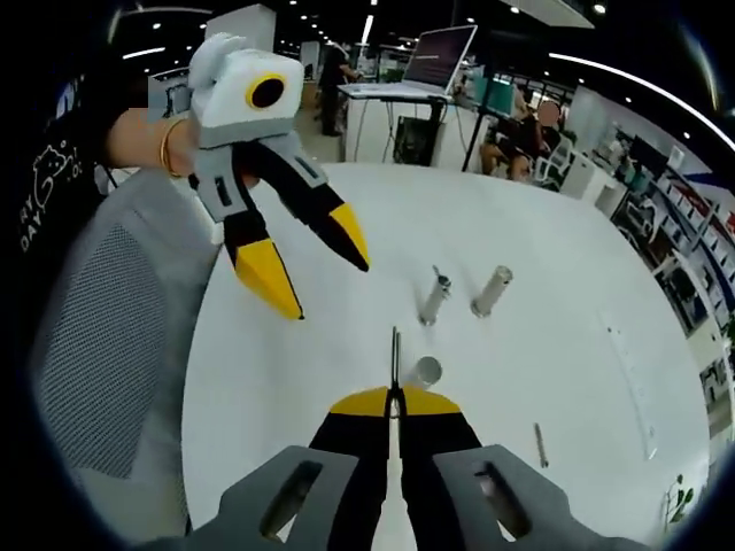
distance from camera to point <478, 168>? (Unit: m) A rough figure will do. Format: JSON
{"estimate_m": 2.00}

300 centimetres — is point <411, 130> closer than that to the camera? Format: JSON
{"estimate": true}

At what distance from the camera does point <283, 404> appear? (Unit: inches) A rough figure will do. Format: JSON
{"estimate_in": 7}

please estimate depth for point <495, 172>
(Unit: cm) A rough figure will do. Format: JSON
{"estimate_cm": 198}

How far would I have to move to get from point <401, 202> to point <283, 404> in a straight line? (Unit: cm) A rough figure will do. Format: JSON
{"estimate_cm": 35}

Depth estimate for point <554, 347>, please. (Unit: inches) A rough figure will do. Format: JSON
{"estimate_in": 9}

